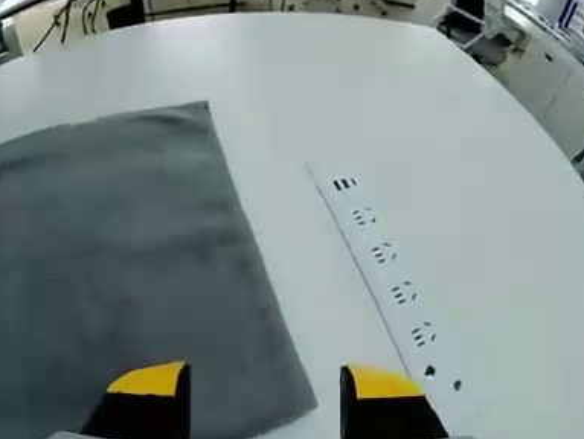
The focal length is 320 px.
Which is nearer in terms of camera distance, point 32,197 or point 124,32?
point 32,197

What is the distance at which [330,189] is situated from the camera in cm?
32.2

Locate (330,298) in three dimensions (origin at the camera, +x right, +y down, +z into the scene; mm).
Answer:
(32, 64, 257)

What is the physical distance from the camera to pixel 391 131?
1.304 feet

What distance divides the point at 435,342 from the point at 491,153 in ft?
1.09

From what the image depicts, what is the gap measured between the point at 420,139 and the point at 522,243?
194mm

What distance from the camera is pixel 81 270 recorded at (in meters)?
0.22

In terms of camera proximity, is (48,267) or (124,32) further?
(124,32)

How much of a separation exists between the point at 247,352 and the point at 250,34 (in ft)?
1.70

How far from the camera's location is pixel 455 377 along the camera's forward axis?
0.757 ft

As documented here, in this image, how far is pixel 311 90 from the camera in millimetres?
421

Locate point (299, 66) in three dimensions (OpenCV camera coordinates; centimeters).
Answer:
(1.6, -23.6, 45.7)

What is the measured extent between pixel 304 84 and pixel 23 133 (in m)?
0.39

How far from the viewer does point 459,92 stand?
20.63 inches

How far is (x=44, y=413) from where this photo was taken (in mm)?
152

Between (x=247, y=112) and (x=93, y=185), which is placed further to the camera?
(x=247, y=112)

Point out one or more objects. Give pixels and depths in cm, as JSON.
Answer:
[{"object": "white bench", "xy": [485, 144], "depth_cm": 43.7}]

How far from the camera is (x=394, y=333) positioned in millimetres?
247
